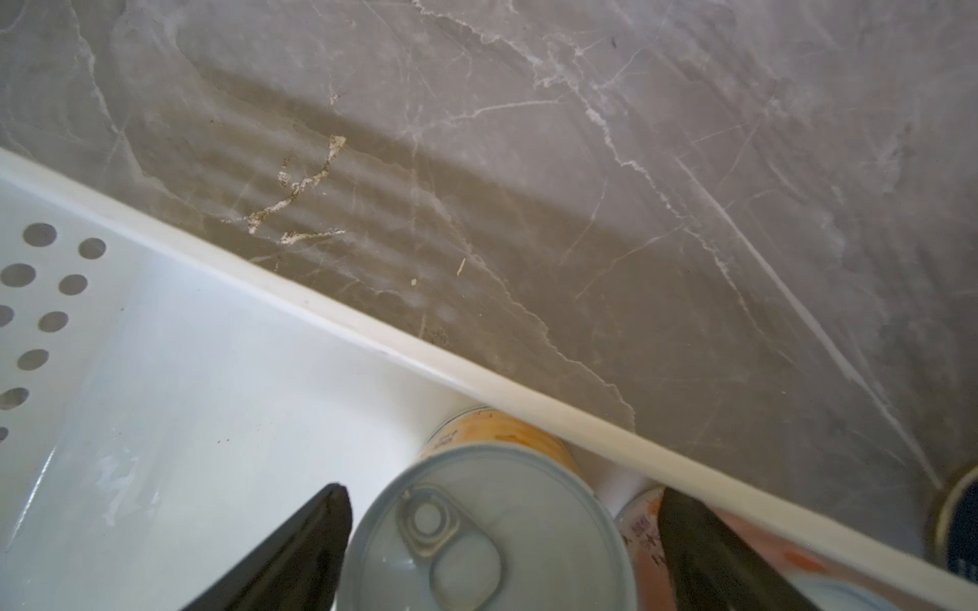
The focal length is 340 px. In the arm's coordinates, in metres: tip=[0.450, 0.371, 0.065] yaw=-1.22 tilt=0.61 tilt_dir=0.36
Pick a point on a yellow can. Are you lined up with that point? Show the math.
Yellow can: at (492, 528)
Going straight down, the gripper lands at: (499, 503)
Offset right in the image ≈ -0.003 m
Offset up in the image ≈ -0.004 m
Image right, in the arm's axes = (cos(yaw), sin(yaw)) = (cos(-1.22), sin(-1.22)) = (0.344, -0.939)
Image up, in the arm's axes = (-sin(yaw), cos(yaw)) = (0.939, 0.344)
Move = offset right × image right + offset up × image up = -0.003 × (0.344, -0.939) + (-0.004) × (0.939, 0.344) = (-0.005, 0.001) m
Goal = tip + move = (0.450, 0.371) + (-0.005, 0.001) = (0.445, 0.372) m
Distance to move = √((-0.005)² + 0.001²) = 0.005 m
Lined up (within 0.02 m)? 0.005 < 0.02, so yes
